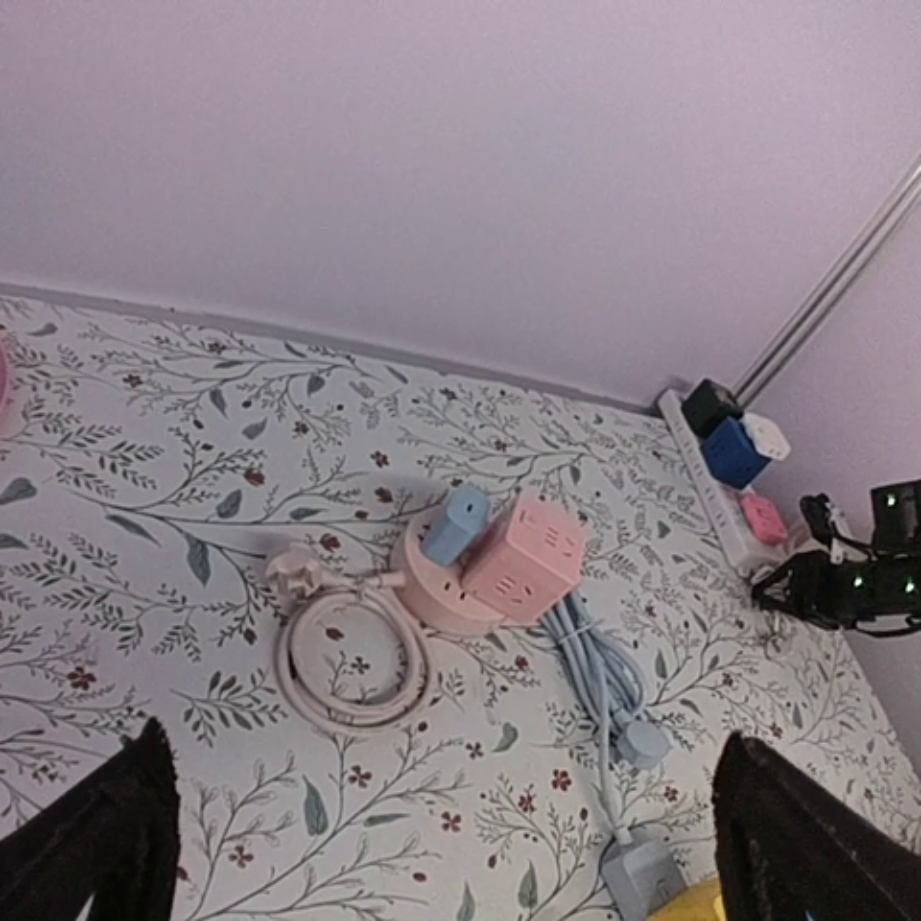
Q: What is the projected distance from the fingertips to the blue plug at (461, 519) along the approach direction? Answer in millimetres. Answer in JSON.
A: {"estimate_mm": 310}
